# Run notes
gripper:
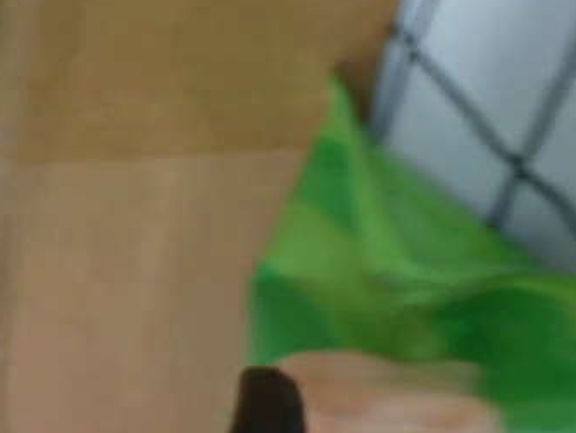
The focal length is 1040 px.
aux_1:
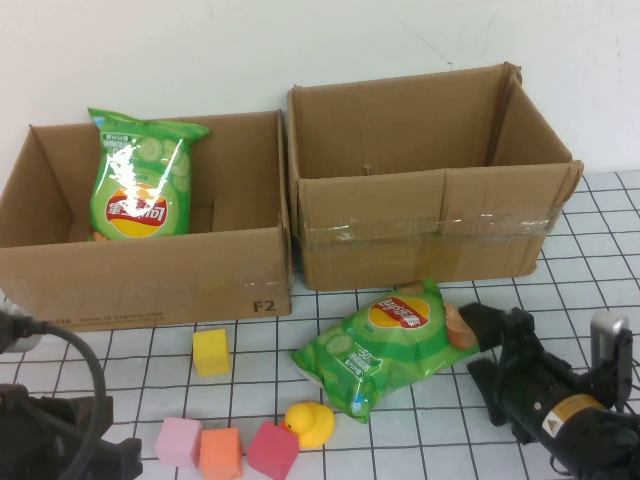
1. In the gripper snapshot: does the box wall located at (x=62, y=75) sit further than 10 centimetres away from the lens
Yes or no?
Yes
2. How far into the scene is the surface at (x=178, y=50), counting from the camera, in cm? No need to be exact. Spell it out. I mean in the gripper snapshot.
Twenty centimetres
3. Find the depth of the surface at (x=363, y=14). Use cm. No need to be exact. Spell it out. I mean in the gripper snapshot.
Twenty-two centimetres
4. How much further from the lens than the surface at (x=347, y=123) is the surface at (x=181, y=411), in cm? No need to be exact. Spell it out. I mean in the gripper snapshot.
Seven centimetres
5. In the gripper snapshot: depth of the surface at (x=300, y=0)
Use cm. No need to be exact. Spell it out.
Twenty-one centimetres
